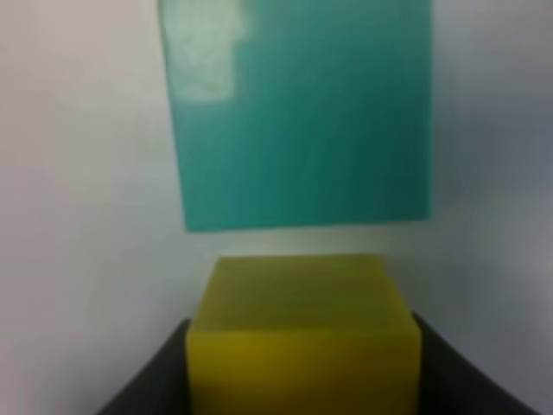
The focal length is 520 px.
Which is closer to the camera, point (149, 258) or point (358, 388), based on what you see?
point (358, 388)

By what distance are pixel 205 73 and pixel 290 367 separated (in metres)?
0.06

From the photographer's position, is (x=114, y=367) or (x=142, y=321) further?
(x=142, y=321)

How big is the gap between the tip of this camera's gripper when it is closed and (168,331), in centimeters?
2.8

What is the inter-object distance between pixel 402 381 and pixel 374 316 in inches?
0.47

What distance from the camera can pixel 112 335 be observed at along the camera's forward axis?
4.22 inches

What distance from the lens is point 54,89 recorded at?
0.11 metres

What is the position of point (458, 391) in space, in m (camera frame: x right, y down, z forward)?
(0.031, 0.031, 0.090)

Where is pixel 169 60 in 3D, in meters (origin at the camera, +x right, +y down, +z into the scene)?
(-0.022, -0.030, 0.106)

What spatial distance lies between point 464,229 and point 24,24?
0.10 m

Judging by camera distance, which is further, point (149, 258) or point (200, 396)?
point (149, 258)

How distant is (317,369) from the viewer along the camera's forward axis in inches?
3.68

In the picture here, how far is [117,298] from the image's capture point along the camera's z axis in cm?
12.0

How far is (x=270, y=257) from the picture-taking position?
4.74 inches

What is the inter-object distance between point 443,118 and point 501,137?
1.3cm

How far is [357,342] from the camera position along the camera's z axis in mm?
93

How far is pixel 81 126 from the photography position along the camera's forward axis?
0.11 m

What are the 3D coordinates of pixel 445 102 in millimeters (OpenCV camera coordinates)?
(35, -22, 110)

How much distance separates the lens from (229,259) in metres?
0.12

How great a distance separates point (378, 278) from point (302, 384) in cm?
2.9

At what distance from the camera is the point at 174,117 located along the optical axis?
0.361 feet

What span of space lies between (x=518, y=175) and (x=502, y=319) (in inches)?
1.34

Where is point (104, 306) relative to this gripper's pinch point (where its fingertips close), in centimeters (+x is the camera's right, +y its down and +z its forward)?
(-4.2, -0.8, 0.0)

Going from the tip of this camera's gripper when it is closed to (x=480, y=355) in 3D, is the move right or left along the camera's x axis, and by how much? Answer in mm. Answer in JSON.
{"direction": "right", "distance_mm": 36}
